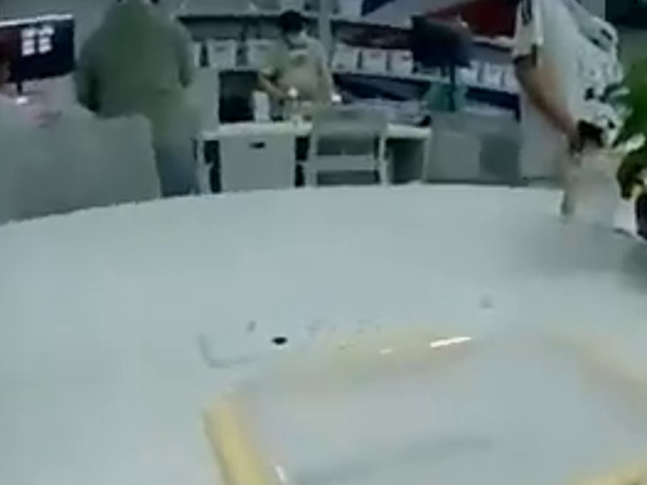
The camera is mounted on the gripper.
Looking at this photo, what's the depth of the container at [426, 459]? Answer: around 25cm
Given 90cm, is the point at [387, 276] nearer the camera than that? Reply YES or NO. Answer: YES
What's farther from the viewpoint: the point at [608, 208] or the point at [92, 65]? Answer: the point at [92, 65]
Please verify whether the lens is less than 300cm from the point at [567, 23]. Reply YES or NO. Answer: YES
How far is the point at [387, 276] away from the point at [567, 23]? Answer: around 130cm
